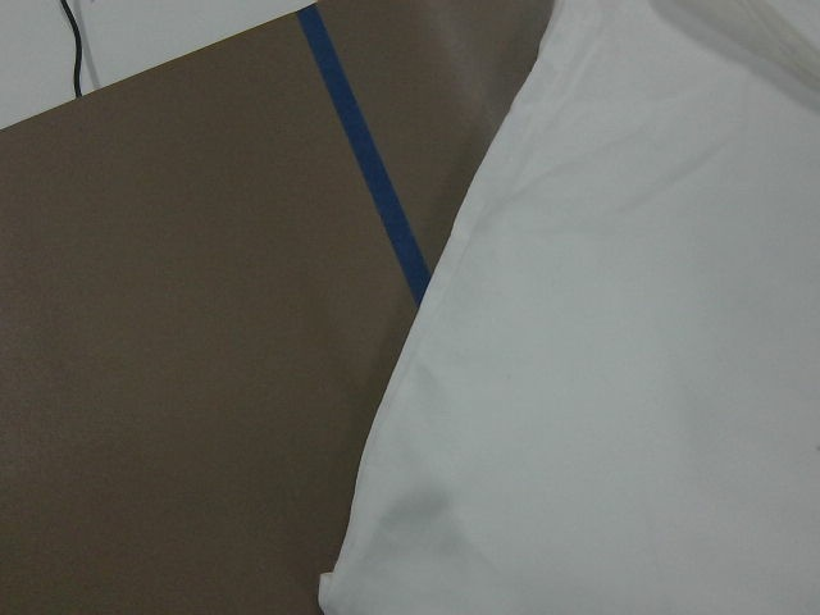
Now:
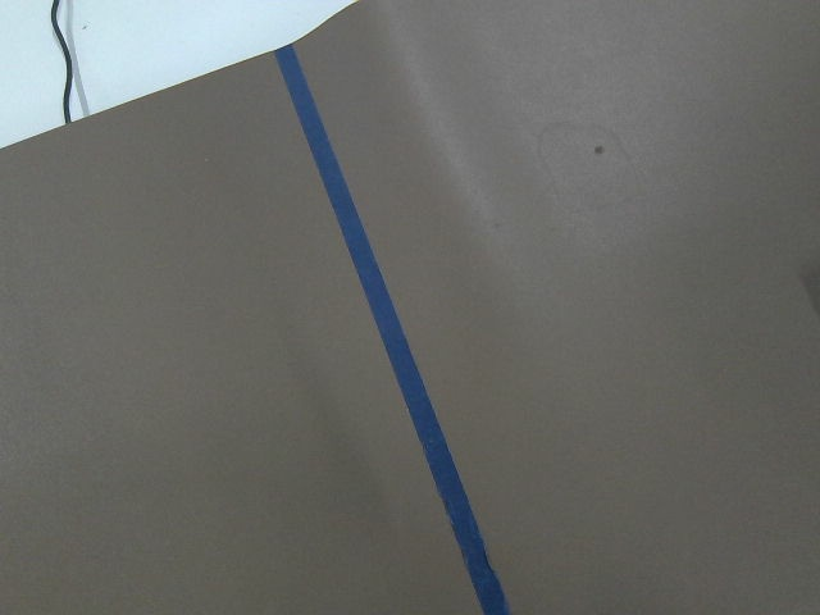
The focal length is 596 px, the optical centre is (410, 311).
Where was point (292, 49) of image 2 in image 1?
[315, 9]
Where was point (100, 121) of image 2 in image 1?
[113, 92]
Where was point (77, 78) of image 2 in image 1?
[87, 57]
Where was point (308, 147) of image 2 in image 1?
[335, 113]
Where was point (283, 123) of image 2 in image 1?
[308, 88]
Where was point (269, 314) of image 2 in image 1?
[301, 294]
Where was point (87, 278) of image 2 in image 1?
[106, 261]
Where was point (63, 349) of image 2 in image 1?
[84, 336]
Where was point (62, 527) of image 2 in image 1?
[90, 524]
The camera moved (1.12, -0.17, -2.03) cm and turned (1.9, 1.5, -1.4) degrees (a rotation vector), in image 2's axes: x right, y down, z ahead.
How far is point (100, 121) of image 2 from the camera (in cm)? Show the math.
Match in image 1: (113, 92)
Lens distortion: small
Corrected for the turn = (113, 92) rotated by (-1.9, -1.5, 1.4) degrees = (102, 104)
Shift in y = 104 − 121 = -17 px
Pixels from centre = 104 − 311 = -207 px
Depth = (focal length × move down − pixels from centre × move ahead) ÷ shift = (596 × (-0.17) − (-207) × (-2.03)) ÷ (-17) = (-101.32 − 420.21) ÷ (-17) = -521.53 ÷ (-17) = 30.7 cm
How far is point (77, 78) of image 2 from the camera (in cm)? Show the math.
Match in image 1: (87, 57)
Lens distortion: small
Corrected for the turn = (87, 57) rotated by (-1.9, -1.5, 1.4) degrees = (77, 69)
Shift in y = 69 − 78 = -9 px, too small to triangulate
Depth by eye ≈ 43.8 cm
